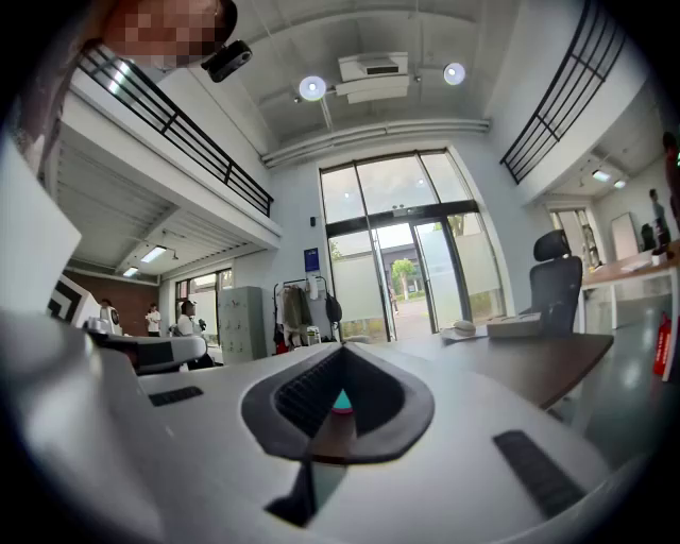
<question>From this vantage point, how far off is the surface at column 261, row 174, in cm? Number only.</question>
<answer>327.2</answer>
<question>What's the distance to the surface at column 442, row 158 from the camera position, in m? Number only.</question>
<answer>3.158</answer>
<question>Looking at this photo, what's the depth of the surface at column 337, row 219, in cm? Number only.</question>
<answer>339.1</answer>
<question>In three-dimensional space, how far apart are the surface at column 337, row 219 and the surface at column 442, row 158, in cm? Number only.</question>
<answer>308.8</answer>
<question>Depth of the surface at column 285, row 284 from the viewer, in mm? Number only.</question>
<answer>2847</answer>
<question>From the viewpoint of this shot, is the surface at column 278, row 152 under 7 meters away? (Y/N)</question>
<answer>Y</answer>
